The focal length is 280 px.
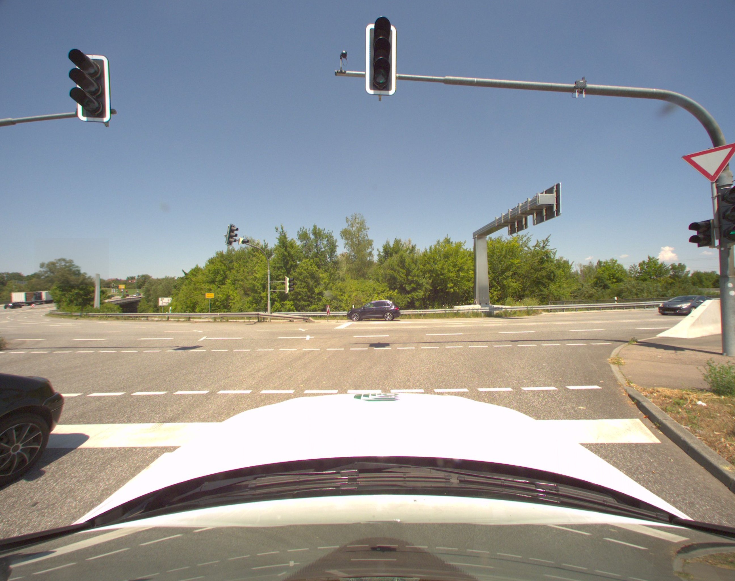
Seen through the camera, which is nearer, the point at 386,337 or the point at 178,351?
the point at 178,351

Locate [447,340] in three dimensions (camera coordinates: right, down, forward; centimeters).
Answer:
(249, 169, 914)

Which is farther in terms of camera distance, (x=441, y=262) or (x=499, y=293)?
(x=499, y=293)

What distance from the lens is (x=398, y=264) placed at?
1090 inches

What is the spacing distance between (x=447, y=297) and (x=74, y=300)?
55.1m

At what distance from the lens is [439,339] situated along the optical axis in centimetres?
947

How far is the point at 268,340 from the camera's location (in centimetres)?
1036

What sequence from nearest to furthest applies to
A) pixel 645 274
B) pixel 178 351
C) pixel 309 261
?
pixel 178 351 < pixel 309 261 < pixel 645 274

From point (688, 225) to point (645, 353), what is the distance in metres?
2.97

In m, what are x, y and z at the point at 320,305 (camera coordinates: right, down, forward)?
(-5.43, 1.75, 28.37)

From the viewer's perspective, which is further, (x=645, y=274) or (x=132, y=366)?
(x=645, y=274)

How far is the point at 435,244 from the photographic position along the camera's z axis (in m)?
28.4

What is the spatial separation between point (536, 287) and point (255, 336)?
31389 millimetres

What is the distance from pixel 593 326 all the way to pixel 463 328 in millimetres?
5895

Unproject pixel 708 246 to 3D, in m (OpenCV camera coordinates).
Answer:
(7.35, -0.92, 6.03)

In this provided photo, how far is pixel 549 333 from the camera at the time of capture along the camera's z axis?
1034 centimetres

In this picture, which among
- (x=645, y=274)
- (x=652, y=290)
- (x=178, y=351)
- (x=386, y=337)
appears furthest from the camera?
(x=645, y=274)

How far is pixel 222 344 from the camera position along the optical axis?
956cm

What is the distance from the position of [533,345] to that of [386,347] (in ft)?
13.7

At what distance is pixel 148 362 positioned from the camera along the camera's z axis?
6.65 m

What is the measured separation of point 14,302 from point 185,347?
117587 mm

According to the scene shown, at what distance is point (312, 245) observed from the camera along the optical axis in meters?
34.6

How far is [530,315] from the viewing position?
24499 mm
